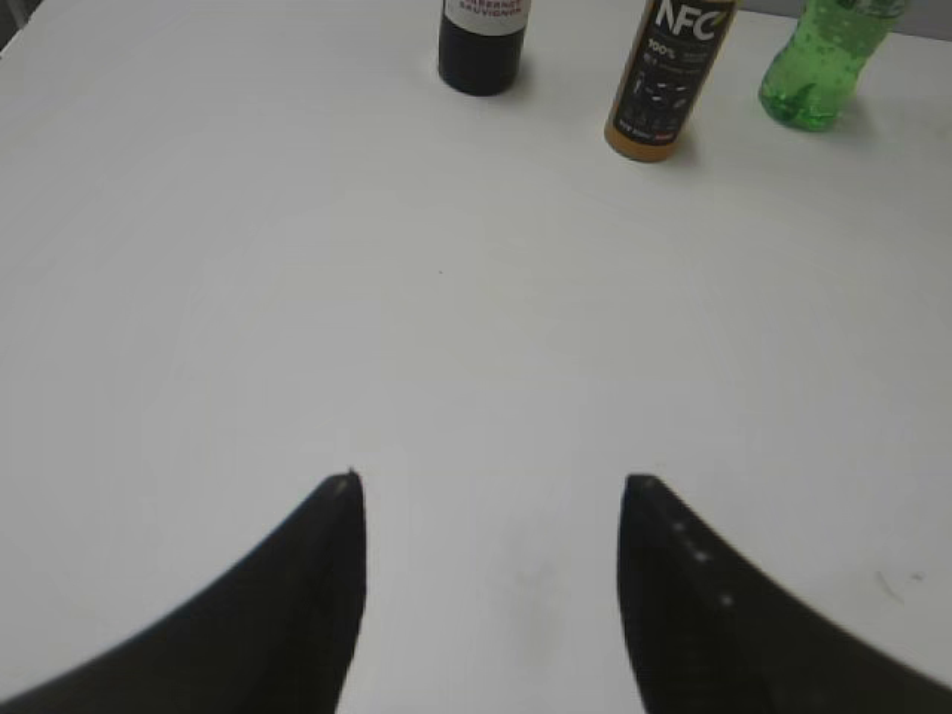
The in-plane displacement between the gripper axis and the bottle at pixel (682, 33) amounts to 12cm to the right and 9cm up.
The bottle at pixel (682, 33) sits 44cm from the camera.
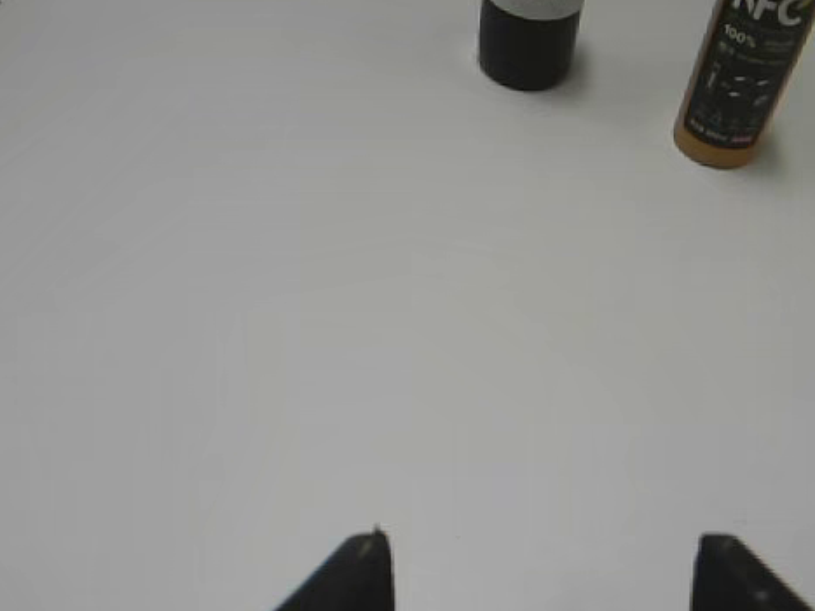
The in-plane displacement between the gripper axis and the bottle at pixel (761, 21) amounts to 11cm to the right and 9cm up.
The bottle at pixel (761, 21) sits 44cm from the camera.
